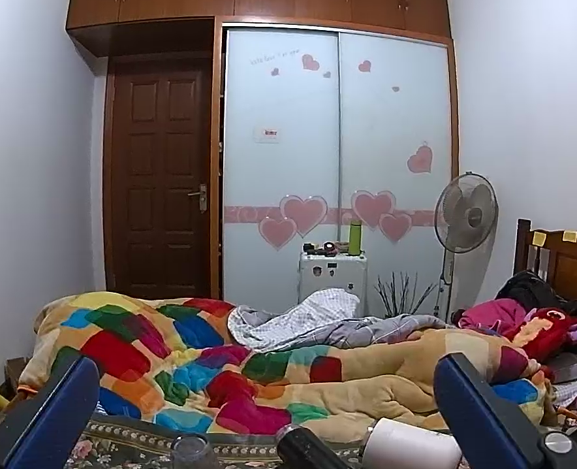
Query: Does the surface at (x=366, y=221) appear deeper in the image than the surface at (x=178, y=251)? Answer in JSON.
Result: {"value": false}
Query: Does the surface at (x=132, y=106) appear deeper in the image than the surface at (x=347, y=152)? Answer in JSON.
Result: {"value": true}
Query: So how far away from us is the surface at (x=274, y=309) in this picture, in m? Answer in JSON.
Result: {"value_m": 2.41}
